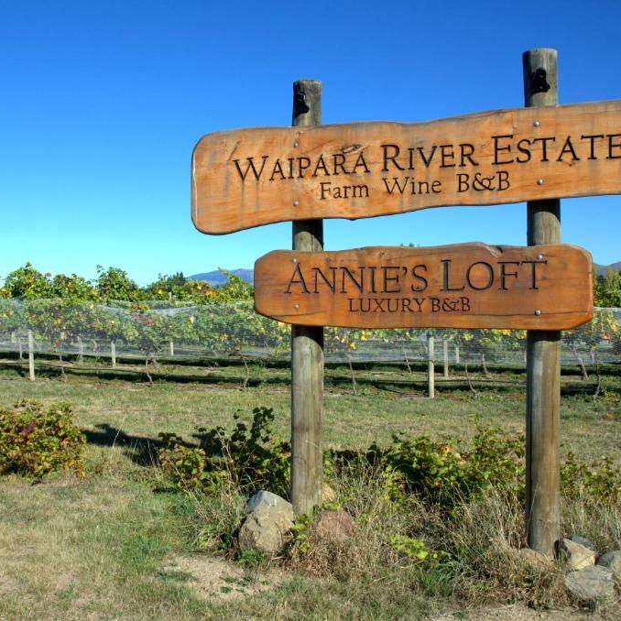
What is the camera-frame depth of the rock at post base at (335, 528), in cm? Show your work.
Opposite edges: (314, 526), (355, 526)
Actual span across the line of sight ≈ 24.6 cm
Span in pixels = 355 − 314 = 41 px
Focal length ≈ 710 px
Depth = focal length × actual span / span in pixels = 710 × 24.6 / 41 = 426.0 cm
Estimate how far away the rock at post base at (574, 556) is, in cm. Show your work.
Opposite edges: (558, 554), (596, 554)
Actual span across the line of sight ≈ 21.3 cm
Span in pixels = 596 − 558 = 38 px
Depth = focal length × actual span / span in pixels = 710 × 21.3 / 38 = 398.0 cm
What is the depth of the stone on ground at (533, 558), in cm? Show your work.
Opposite edges: (518, 552), (552, 566)
Actual span across the line of sight ≈ 20.2 cm
Span in pixels = √((552 − 518)² + (566 − 552)²) = 37 px
Depth = focal length × actual span / span in pixels = 710 × 20.2 / 37 = 387.6 cm
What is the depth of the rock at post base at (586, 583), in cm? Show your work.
Opposite edges: (563, 583), (614, 583)
Actual span across the line of sight ≈ 26.7 cm
Span in pixels = 614 − 563 = 51 px
Depth = focal length × actual span / span in pixels = 710 × 26.7 / 51 = 371.7 cm
